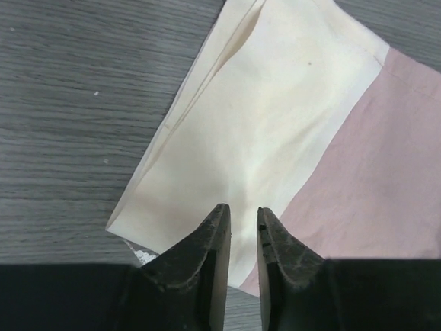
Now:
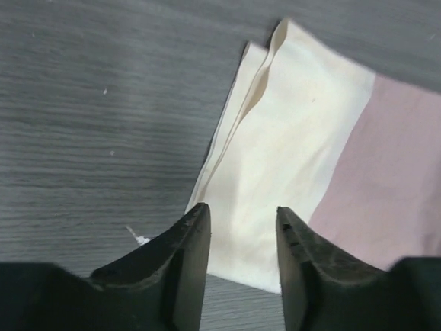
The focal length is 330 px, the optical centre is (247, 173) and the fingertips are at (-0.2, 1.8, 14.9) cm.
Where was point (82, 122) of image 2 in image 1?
[72, 128]
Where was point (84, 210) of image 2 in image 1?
[77, 223]
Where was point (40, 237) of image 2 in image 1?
[29, 253]
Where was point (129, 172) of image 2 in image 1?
[125, 182]
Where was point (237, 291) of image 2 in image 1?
[244, 306]
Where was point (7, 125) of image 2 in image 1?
out of view
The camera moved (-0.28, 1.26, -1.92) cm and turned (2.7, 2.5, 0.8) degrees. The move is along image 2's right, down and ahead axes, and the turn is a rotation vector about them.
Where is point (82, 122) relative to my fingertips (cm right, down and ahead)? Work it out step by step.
In image 1: (72, 128)
Lens distortion: small
With the camera's turn undone = (72, 128) rotated by (-2.7, -2.5, -0.8) degrees = (54, 145)
Disparity in x = 54 - 82 = -28 px
Pixels from centre = 54 - 247 = -193 px
Depth = (focal length * move right - pixels from centre * move ahead) / disparity = (330 * (-0.28) - (-193) * (-1.92)) / (-28) = (-92.4 - 370.56) / (-28) = -462.96 / (-28) = 16.5 cm
Right of the camera = (x - centre x) * depth / focal length = (82 - 247) * 16.5 / 330 = -8.2 cm
Down from the camera = (y - centre y) * depth / focal length = (122 - 173) * 16.5 / 330 = -2.5 cm
From the fingertips = (right, down, depth) - fingertips = (-8.2, -2.5, 16.5) - (-0.2, 1.8, 14.9) = (-8.0, -4.3, 1.6) cm
Is that point where the fingertips would close? no
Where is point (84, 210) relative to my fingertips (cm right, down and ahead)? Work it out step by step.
In image 1: (77, 223)
Lens distortion: small
With the camera's turn undone = (77, 223) rotated by (-2.7, -2.5, -0.8) degrees = (58, 243)
Disparity in y = 243 - 210 = 33 px
Pixels from centre = 243 - 173 = 70 px
Depth = (focal length * move down - pixels from centre * move ahead) / disparity = (330 * 1.26 - 70 * (-1.92)) / 33 = (415.8 - (-134.4)) / 33 = 550.2 / 33 = 16.7 cm
Right of the camera = (x - centre x) * depth / focal length = (84 - 247) * 16.7 / 330 = -8.2 cm
Down from the camera = (y - centre y) * depth / focal length = (210 - 173) * 16.7 / 330 = 1.9 cm
From the fingertips = (right, down, depth) - fingertips = (-8.2, 1.9, 16.7) - (-0.2, 1.8, 14.9) = (-8.0, 0.1, 1.8) cm
Is that point where the fingertips would close? no
